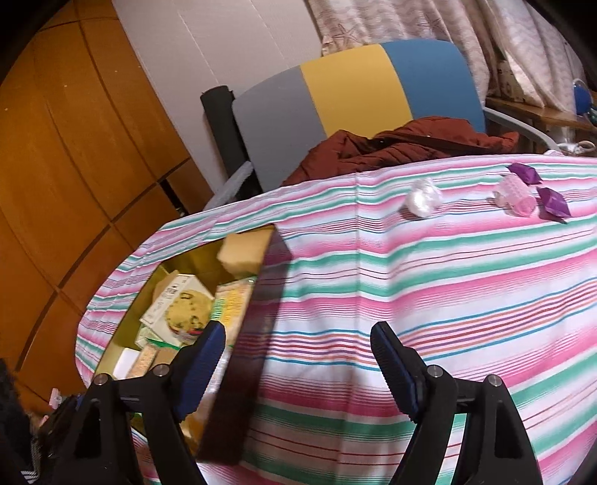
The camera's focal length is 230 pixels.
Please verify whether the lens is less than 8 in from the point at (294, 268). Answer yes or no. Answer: No
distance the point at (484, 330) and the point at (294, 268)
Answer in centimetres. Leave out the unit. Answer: 22.5
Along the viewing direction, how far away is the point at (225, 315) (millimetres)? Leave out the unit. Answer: 246
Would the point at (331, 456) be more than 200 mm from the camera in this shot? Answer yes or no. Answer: No
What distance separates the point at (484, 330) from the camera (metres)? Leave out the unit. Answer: 0.134
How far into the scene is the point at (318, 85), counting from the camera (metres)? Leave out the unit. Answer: 0.746
